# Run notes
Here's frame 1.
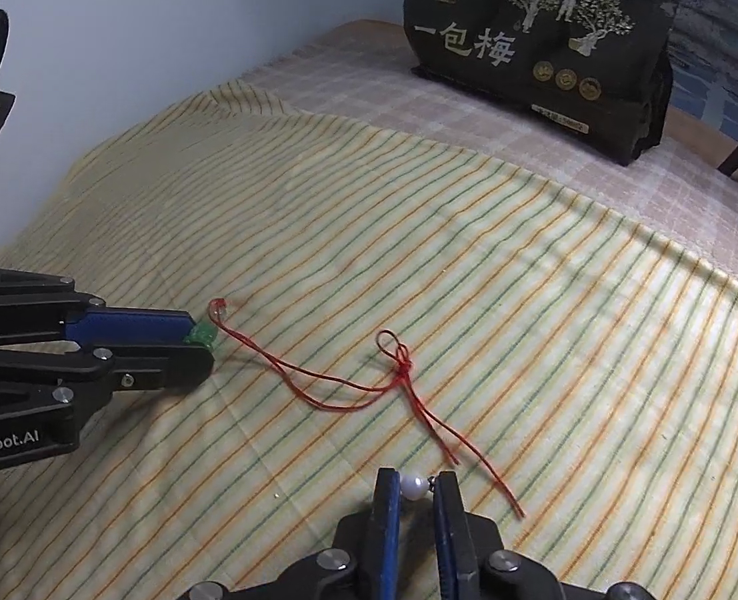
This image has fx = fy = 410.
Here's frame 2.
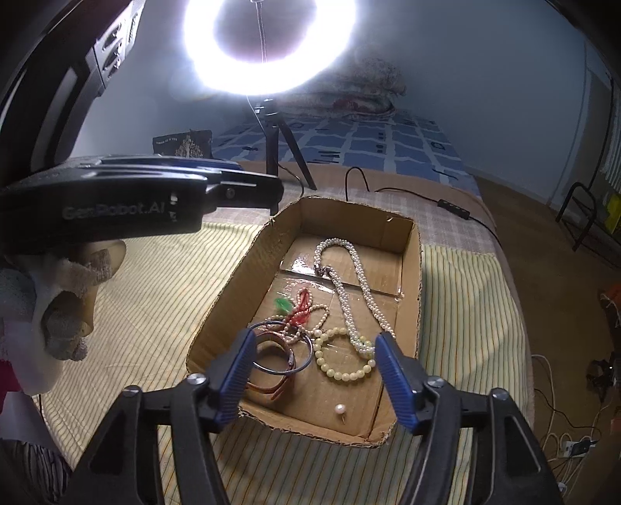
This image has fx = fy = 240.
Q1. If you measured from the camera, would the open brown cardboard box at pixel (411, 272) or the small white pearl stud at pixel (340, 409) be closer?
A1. small white pearl stud

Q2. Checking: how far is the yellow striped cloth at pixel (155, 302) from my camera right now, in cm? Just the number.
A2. 28.2

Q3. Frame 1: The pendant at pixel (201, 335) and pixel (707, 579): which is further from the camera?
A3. pendant at pixel (201, 335)

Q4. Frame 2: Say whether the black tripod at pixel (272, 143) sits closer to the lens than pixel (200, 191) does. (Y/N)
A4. N

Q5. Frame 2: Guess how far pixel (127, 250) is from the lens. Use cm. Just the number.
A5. 36.0

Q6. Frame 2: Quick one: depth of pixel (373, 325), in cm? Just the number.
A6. 25.2

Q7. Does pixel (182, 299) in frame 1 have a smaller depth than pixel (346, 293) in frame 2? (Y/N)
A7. Y

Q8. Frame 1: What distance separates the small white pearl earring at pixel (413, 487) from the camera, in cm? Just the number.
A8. 11.5

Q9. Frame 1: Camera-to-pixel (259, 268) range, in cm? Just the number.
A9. 19.8

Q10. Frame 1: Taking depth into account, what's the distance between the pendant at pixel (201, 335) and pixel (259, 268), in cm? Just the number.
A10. 4.8

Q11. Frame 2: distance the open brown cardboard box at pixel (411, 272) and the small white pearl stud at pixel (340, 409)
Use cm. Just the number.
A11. 16.5

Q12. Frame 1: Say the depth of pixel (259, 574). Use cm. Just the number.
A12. 10.9

